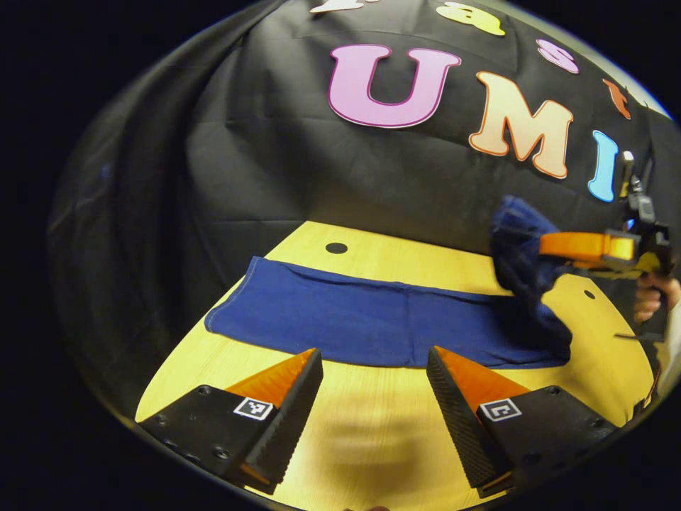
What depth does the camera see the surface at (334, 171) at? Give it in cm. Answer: About 54.6 cm from the camera.
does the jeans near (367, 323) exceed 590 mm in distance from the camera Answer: No.
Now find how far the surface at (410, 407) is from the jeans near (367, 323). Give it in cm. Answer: They're about 15.5 cm apart.
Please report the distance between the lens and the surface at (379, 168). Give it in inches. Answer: Estimated at 20.3 in.
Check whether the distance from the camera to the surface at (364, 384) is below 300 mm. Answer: Yes.
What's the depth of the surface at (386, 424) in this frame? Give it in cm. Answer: The camera is 17.8 cm from the surface at (386, 424).
